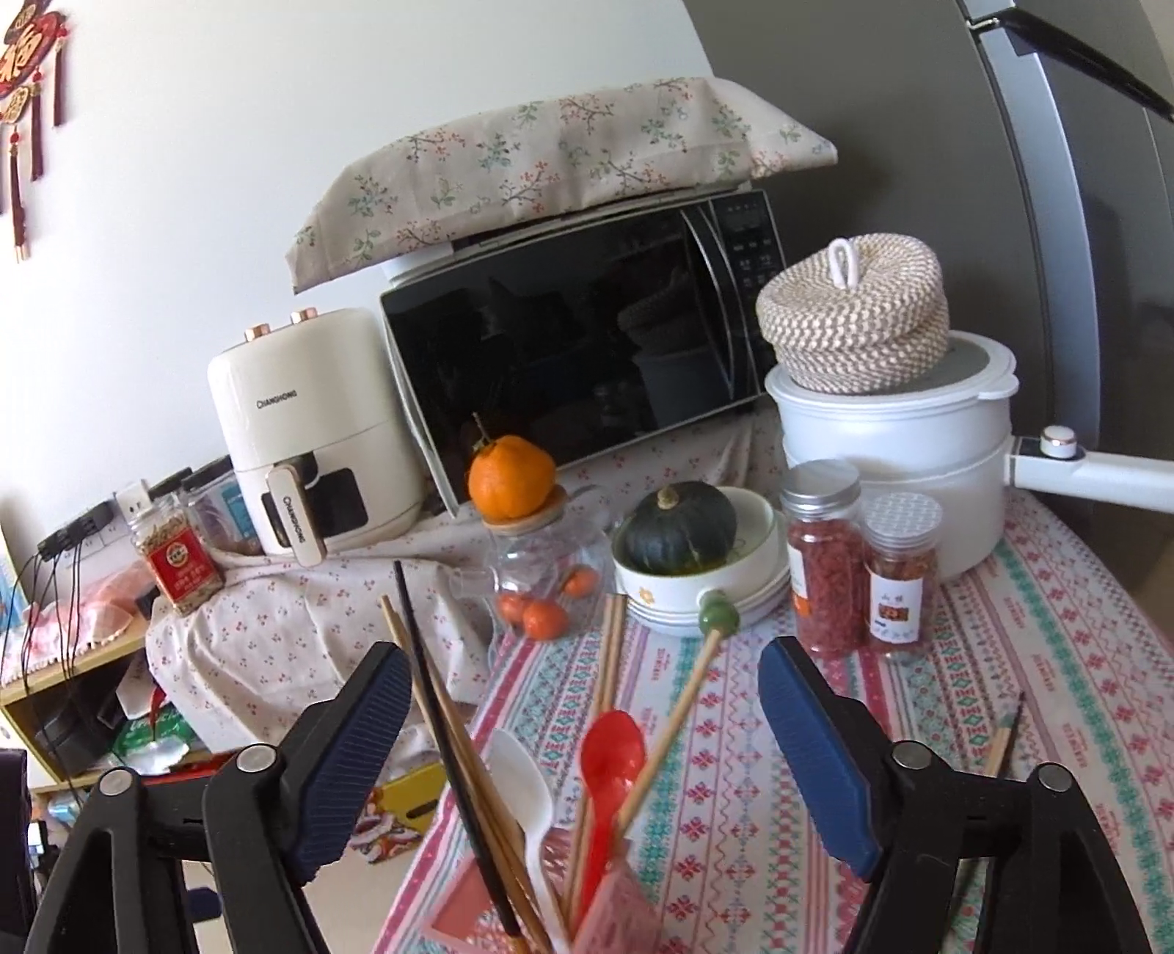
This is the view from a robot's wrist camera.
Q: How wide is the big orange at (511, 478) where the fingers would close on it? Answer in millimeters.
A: 79 millimeters
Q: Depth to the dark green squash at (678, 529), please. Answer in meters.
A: 0.449 meters
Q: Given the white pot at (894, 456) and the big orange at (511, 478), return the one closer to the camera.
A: The white pot
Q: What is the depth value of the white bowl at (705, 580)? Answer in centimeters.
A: 41.7 centimeters
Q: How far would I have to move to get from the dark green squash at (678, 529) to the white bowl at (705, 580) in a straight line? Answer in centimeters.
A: 5.3 centimeters
